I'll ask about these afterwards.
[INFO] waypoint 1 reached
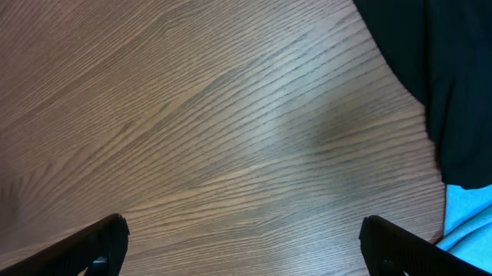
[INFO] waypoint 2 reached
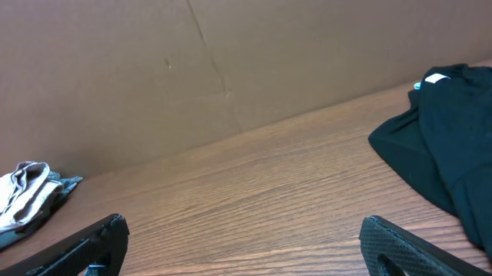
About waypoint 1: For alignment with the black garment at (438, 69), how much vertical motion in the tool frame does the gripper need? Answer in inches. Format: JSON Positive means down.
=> {"down_in": -1.3}
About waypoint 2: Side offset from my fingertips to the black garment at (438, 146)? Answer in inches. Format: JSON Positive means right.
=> {"right_in": 9.9}
